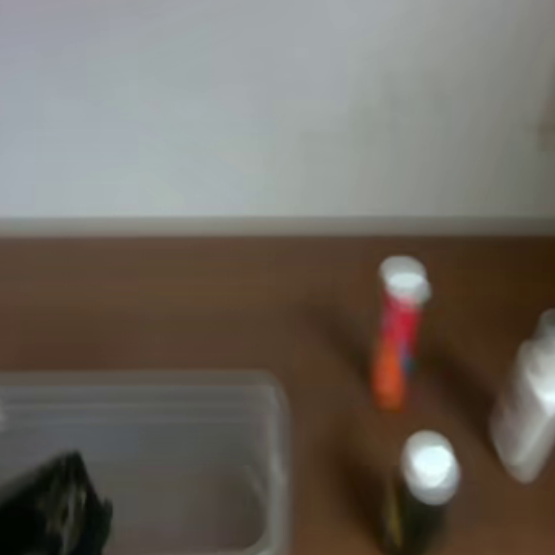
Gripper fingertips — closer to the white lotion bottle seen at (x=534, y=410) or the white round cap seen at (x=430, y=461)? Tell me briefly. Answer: the white round cap
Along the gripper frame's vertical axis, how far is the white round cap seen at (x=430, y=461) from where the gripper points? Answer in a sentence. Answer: It's 15.7 cm down in the gripper's frame.
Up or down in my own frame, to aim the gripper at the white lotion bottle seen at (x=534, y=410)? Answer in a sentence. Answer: The gripper should go down.
